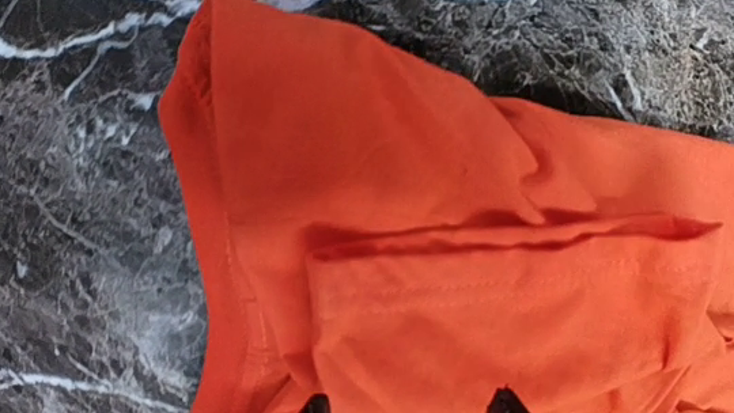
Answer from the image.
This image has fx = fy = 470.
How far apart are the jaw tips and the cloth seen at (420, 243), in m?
0.066 m
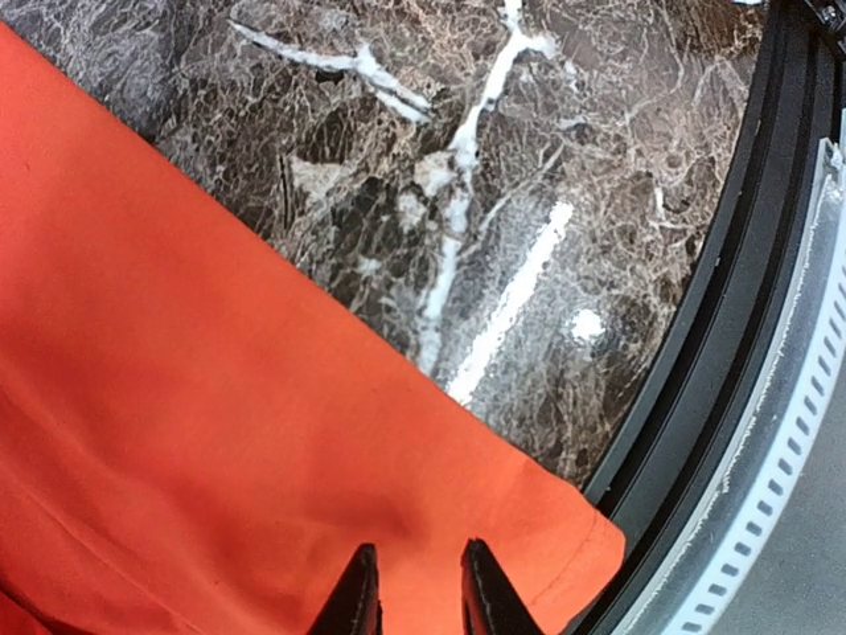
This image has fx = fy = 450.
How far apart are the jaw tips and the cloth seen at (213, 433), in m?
0.062 m
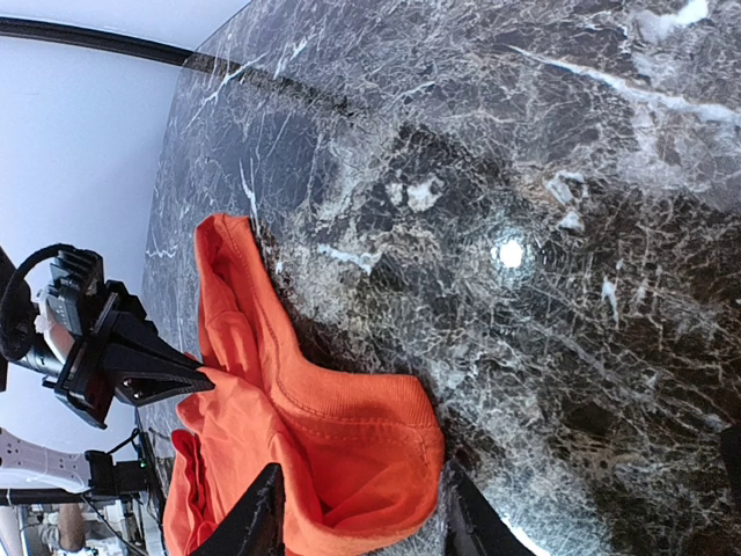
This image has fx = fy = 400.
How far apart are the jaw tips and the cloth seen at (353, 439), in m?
0.046 m
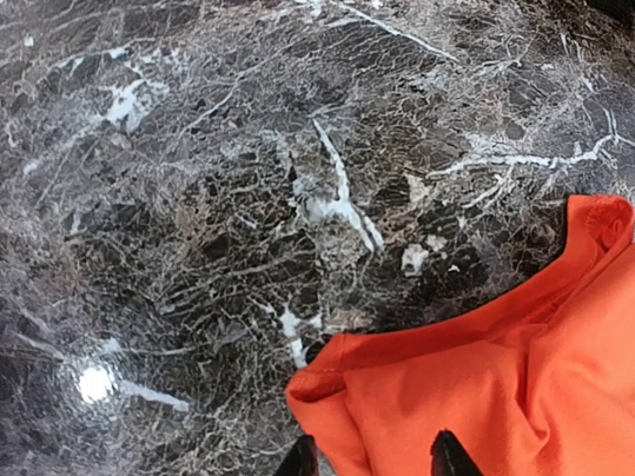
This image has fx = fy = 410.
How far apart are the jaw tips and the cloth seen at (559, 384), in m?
0.088 m
